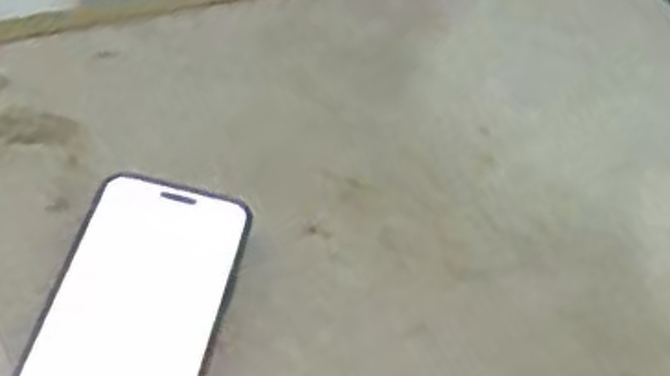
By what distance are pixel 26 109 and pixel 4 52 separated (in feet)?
0.16

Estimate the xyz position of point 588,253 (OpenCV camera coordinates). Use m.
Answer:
(0.141, 0.036, 0.622)

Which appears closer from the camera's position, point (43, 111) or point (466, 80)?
point (43, 111)

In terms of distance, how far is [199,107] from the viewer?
0.62 meters

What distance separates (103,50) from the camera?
0.64 meters

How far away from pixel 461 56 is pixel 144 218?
0.28 meters

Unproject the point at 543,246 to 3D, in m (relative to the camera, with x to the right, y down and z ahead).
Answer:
(0.115, 0.032, 0.618)

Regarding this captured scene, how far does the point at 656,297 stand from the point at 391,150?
0.17m

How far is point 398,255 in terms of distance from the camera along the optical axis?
1.950 ft

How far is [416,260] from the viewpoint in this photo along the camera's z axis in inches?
23.38

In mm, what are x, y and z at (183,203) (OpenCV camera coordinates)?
(-76, 8, 559)

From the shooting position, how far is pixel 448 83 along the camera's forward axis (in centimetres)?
71.6

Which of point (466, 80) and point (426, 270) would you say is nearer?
point (426, 270)

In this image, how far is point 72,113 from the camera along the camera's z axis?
0.60m

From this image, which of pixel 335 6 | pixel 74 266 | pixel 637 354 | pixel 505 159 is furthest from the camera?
pixel 335 6

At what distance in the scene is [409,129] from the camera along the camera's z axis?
0.67m

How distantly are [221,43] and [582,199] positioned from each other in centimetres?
23.6

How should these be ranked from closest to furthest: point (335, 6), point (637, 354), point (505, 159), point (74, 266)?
point (74, 266) < point (637, 354) < point (505, 159) < point (335, 6)

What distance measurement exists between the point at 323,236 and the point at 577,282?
0.459ft

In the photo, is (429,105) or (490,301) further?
(429,105)

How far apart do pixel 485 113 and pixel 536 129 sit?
0.03 meters

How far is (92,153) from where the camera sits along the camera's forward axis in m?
0.59

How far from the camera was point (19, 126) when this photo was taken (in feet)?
1.94
